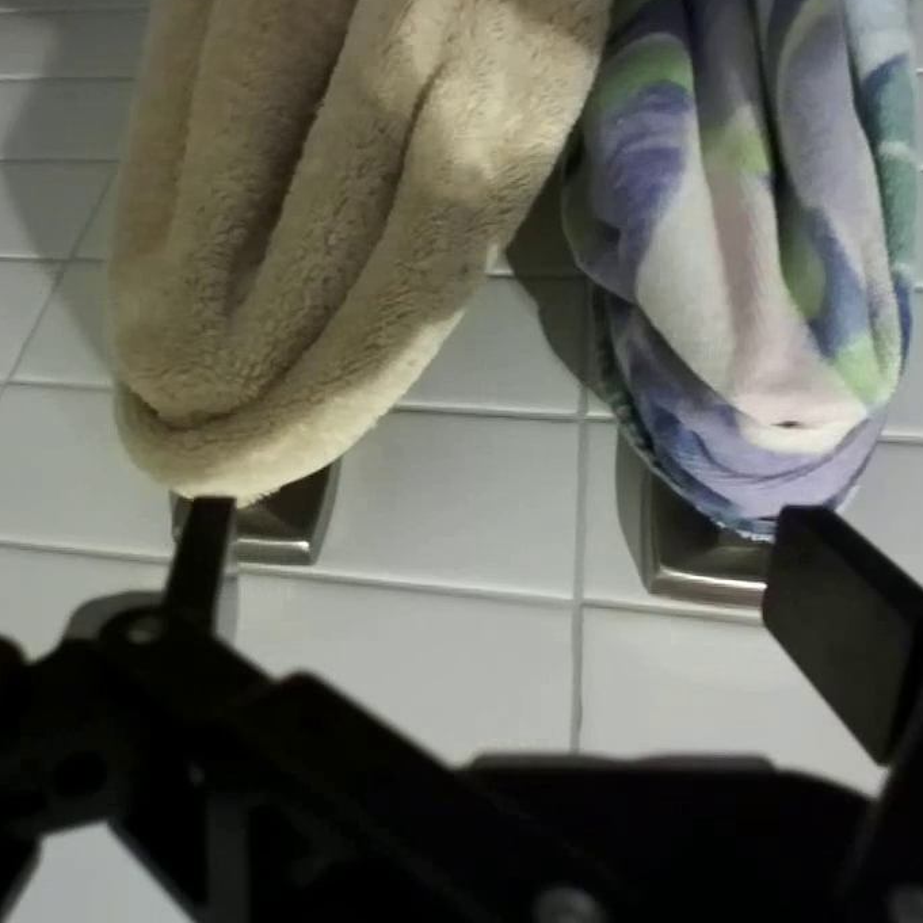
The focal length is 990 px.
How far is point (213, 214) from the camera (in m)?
0.280
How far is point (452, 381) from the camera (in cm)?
37.5
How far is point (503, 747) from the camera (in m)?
0.286
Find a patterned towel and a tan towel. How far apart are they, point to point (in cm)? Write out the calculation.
Patterned towel: pixel (756, 193), depth: about 27.3 cm
Tan towel: pixel (324, 193), depth: about 27.7 cm
Difference across the image: about 11.9 cm
Depth difference = 27.7 - 27.3 = 0.4 cm
Straight-line distance = sqrt(difference across the image^2 + depth difference^2) = sqrt(11.9^2 + 0.4^2) = 11.9 cm
